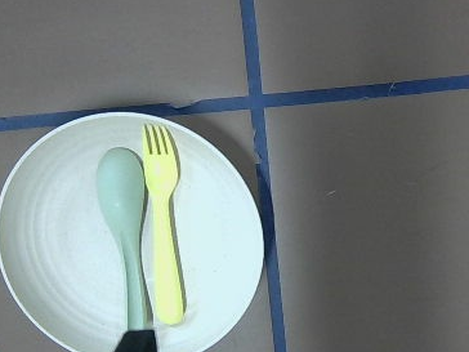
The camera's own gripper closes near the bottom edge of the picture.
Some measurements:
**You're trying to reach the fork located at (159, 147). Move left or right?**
left

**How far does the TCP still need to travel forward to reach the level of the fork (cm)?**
28.9 centimetres

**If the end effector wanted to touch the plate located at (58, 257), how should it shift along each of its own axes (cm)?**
20.4 centimetres left, 7.3 centimetres down, 30.2 centimetres forward

